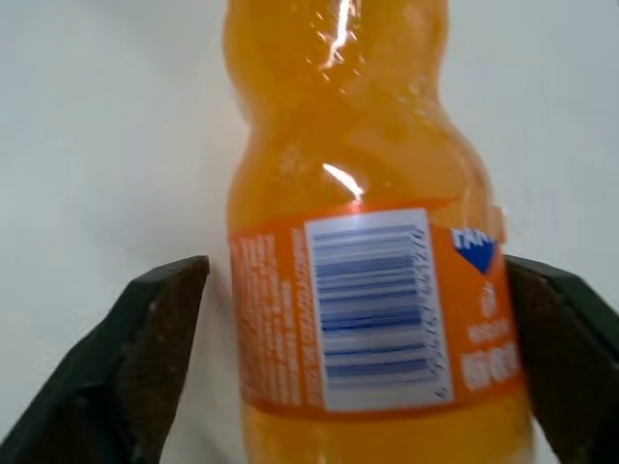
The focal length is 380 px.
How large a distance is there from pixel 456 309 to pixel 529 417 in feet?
0.097

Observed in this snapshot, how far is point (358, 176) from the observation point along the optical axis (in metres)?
0.069

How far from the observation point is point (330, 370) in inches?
2.56

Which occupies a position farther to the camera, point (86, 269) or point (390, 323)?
point (86, 269)

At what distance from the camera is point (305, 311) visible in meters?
0.065

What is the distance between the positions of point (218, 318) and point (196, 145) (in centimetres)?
4.9

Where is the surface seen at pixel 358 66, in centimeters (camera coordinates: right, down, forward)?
(1.1, -3.4, 7.8)

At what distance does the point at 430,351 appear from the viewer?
0.204 ft

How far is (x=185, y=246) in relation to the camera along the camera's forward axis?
105mm

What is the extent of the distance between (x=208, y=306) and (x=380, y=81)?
68 millimetres

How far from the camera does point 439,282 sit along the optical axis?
0.064 metres

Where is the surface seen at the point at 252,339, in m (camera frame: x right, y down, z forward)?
(-0.010, 0.020, 0.071)

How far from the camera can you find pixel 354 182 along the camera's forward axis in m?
0.068

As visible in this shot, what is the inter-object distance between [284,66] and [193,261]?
0.157 ft

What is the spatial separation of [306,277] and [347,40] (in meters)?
0.049

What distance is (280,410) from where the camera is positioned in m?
0.071

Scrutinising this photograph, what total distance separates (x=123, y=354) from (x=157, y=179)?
0.059 meters

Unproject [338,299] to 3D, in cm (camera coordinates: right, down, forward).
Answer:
(0.6, 1.1, 6.3)

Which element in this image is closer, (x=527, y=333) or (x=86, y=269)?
(x=527, y=333)

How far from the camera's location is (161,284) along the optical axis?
0.072 m
